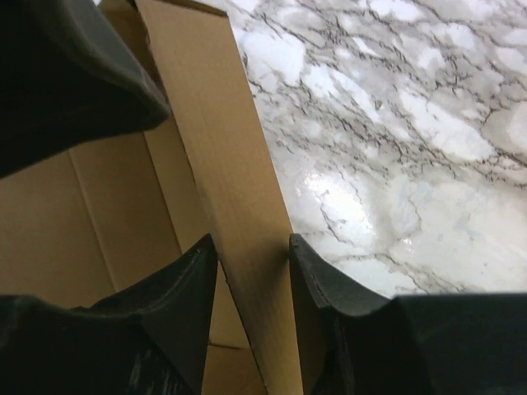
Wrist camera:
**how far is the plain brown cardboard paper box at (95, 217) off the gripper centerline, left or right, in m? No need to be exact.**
0.10 m to the left

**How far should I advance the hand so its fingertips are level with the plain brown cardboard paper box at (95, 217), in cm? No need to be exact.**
4 cm

